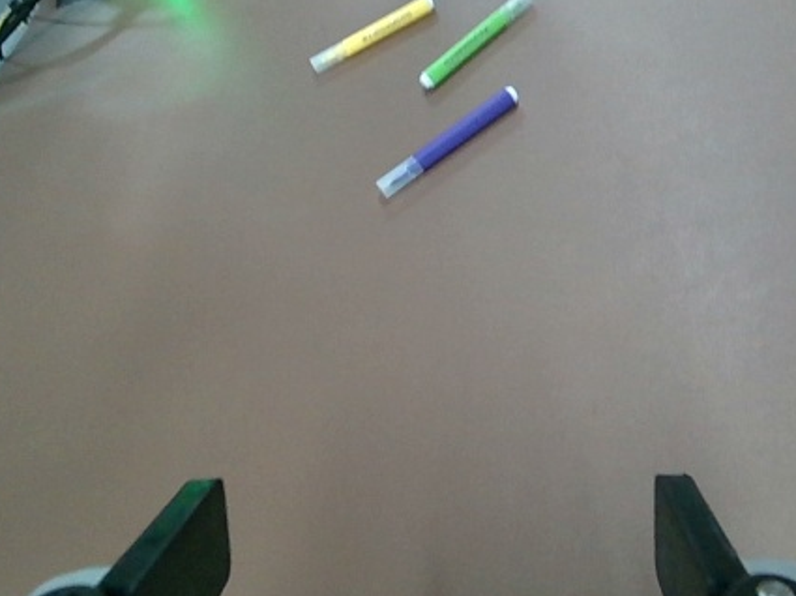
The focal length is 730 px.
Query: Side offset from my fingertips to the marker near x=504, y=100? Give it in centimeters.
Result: 2.7 right
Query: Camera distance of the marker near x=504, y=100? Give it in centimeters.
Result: 57.2
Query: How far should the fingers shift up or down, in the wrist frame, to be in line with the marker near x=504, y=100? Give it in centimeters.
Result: 10.9 up
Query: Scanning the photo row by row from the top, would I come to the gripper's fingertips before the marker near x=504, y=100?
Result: no
